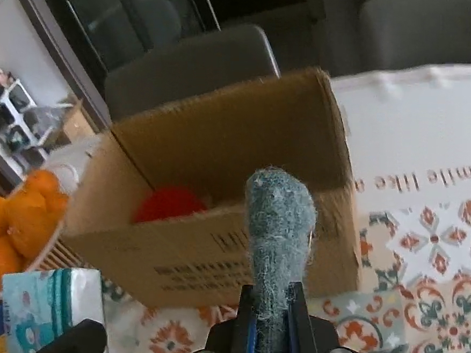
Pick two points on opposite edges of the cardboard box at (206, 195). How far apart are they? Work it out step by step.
True size ≈ 20.1 cm
Edge pixels: (196, 97), (218, 304)
Size in pixels = √((218 − 196)² + (304 − 97)²) = 208 px
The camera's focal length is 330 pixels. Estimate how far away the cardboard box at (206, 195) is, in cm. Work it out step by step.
Distance from the camera = focal length × true size ÷ size in pixels = 330 × 20.1 ÷ 208 = 31.9 cm
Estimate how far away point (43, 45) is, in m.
1.235
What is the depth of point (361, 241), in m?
0.335
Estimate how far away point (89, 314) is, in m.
0.139
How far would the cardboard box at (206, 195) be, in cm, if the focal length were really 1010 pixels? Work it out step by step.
Distance from the camera = focal length × true size ÷ size in pixels = 1010 × 20.1 ÷ 208 = 97.6 cm
